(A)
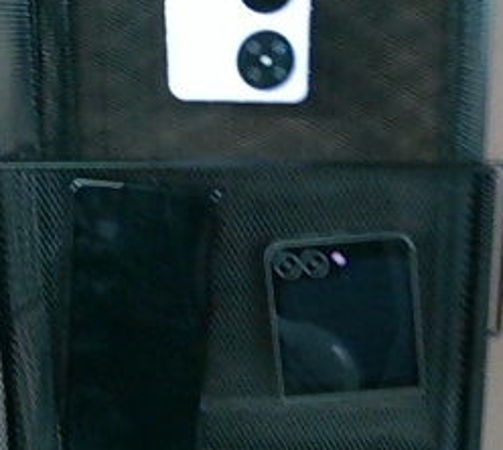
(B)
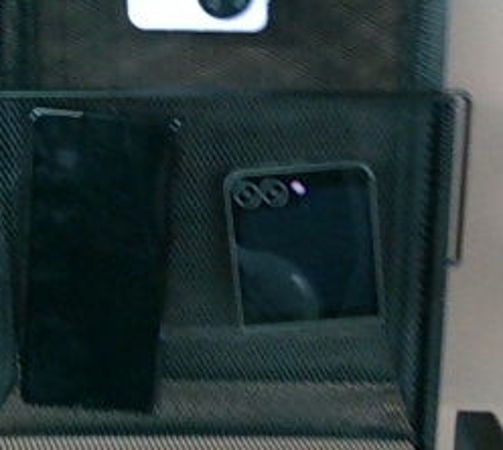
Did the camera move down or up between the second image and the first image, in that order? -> up
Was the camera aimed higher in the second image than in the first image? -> no
